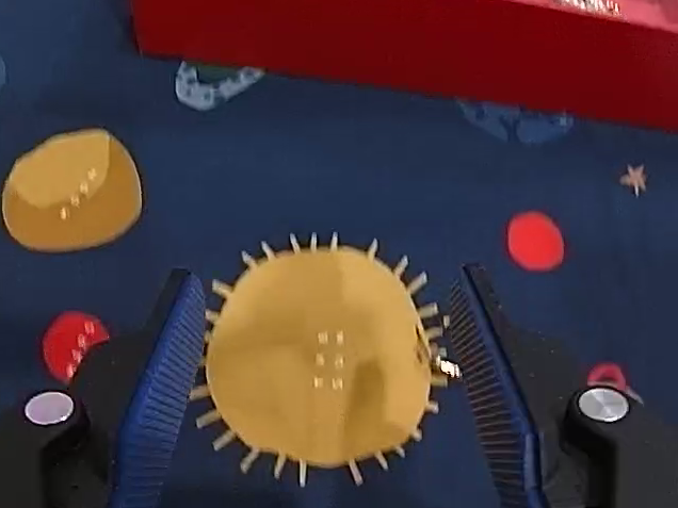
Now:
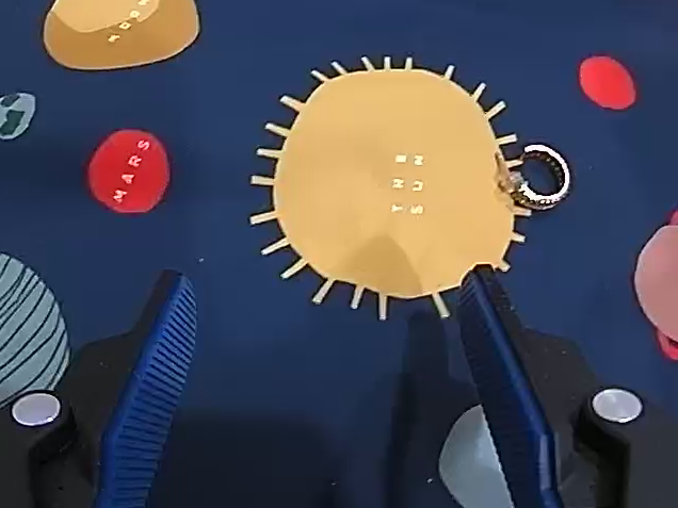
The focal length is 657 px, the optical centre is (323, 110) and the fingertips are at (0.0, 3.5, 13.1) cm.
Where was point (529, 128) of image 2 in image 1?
[450, 298]
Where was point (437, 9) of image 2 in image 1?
[367, 178]
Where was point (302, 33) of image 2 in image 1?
[236, 211]
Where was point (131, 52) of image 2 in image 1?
[80, 231]
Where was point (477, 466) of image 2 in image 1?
out of view
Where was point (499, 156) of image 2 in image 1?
[419, 328]
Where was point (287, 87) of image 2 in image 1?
[219, 270]
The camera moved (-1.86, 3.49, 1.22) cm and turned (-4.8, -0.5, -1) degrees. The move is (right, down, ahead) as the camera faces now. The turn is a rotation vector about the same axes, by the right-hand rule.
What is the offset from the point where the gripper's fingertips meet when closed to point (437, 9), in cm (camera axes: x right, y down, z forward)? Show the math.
In image 1: (367, 178)
Lens distortion: small
Without the rotation = (367, 178) rotated by (4.8, 0.5, 1) degrees = (372, 124)
Disparity in y = 124 - 9 = 115 px
Pixels from centre = 124 - 110 = 14 px
Depth = (focal length * move down - pixels from centre * move ahead) / disparity = (657 * 3.49 - 14 * 1.22) / 115 = (2292.93 - 17.08) / 115 = 2275.85 / 115 = 19.8 cm
Right of the camera = (x - centre x) * depth / focal length = (437 - 323) * 19.8 / 657 = 3.4 cm
Down from the camera = (y - centre y) * depth / focal length = (9 - 110) * 19.8 / 657 = -3.0 cm
Offset = (right, down, depth) - fingertips = (3.4, -3.0, 19.8) - (0.0, 3.5, 13.1) = (3.4, -6.5, 6.7) cm
Between the fingers? no
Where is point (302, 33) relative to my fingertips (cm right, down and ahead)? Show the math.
In image 1: (236, 211)
Lens distortion: small
Without the rotation = (236, 211) rotated by (4.8, 0.5, 1) degrees = (241, 154)
Disparity in y = 154 - 33 = 121 px
Pixels from centre = 154 - 110 = 44 px
Depth = (focal length * move down - pixels from centre * move ahead) / disparity = (657 * 3.49 - 44 * 1.22) / 121 = (2292.93 - 53.68) / 121 = 2239.25 / 121 = 18.5 cm
Right of the camera = (x - centre x) * depth / focal length = (302 - 323) * 18.5 / 657 = -0.6 cm
Down from the camera = (y - centre y) * depth / focal length = (33 - 110) * 18.5 / 657 = -2.2 cm
Offset = (right, down, depth) - fingertips = (-0.6, -2.2, 18.5) - (0.0, 3.5, 13.1) = (-0.6, -5.7, 5.4) cm
Between the fingers? no
